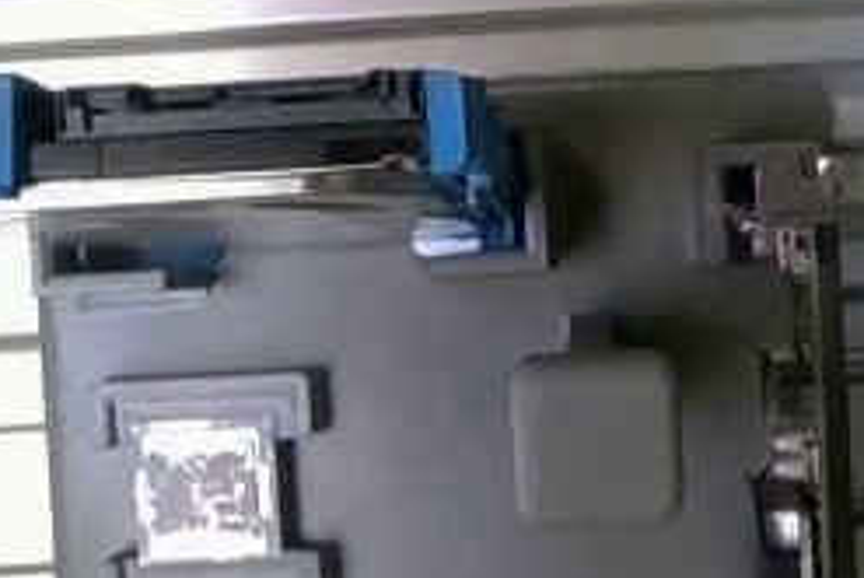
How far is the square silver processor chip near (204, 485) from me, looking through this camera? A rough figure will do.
It's roughly 0.36 m from the lens.
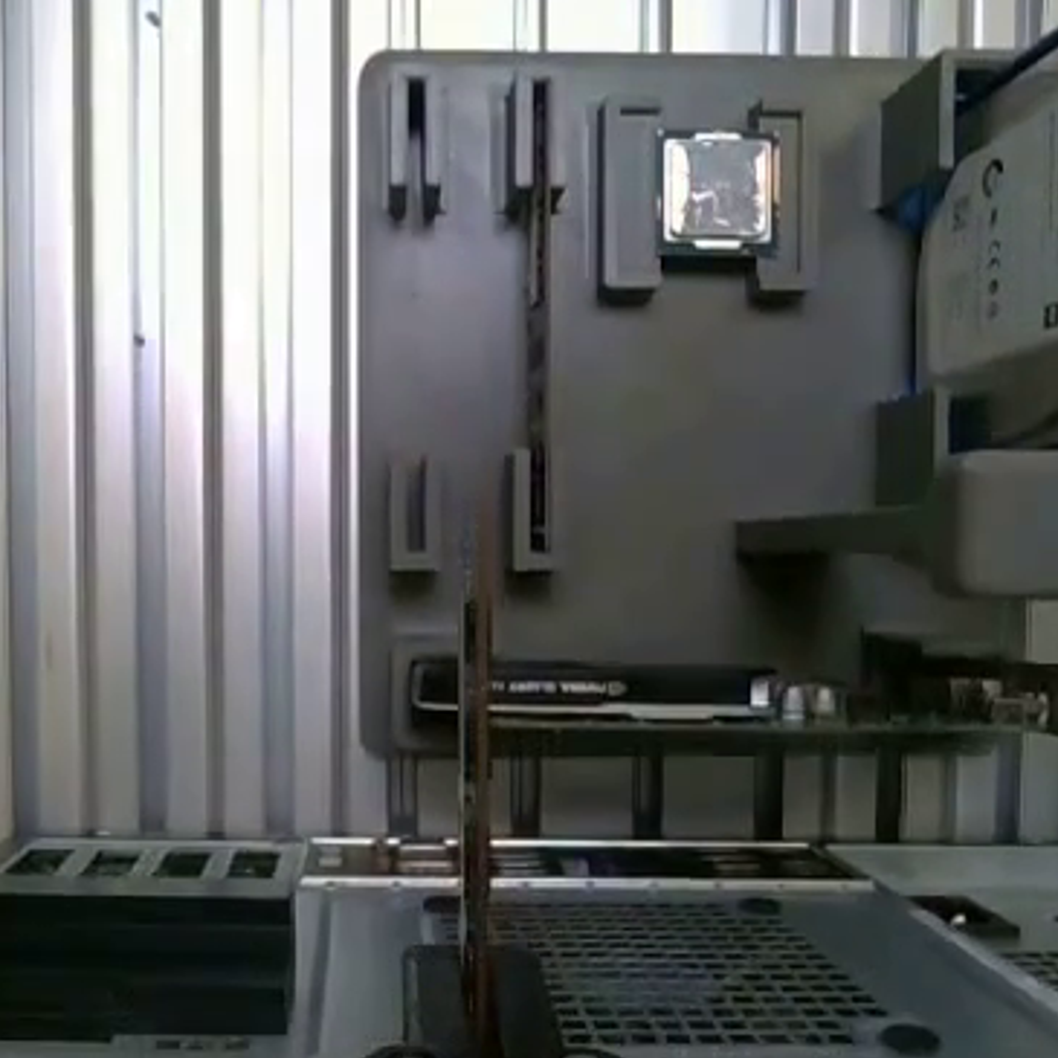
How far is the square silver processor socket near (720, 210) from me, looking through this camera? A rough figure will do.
It's roughly 0.34 m from the lens.
